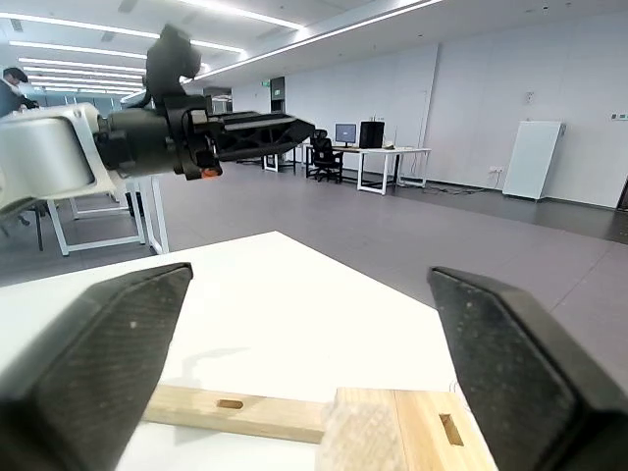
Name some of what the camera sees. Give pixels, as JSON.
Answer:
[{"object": "upright leg", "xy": [358, 432]}]

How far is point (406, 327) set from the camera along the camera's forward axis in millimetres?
450

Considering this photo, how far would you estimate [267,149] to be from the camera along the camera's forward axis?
0.845 feet

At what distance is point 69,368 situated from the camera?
0.198 feet

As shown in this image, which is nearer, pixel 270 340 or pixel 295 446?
pixel 295 446

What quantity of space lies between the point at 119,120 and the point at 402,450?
0.352 m

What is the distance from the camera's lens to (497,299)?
71 millimetres

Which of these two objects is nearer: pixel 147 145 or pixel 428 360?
pixel 147 145

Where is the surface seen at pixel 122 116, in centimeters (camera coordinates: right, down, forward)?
(-15.1, -10.8, 23.6)

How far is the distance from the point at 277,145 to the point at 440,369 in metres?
0.328

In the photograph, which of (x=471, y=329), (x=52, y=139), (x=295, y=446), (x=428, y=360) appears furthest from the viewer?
(x=428, y=360)

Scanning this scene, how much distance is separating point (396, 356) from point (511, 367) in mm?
354

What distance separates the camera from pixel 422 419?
0.905ft

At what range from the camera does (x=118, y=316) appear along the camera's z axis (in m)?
0.070

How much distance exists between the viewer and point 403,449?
0.249 m

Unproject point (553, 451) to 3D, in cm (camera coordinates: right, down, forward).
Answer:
(4.9, 4.1, 6.0)

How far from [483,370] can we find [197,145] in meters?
0.247

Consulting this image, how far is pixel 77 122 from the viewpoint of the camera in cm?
21.5
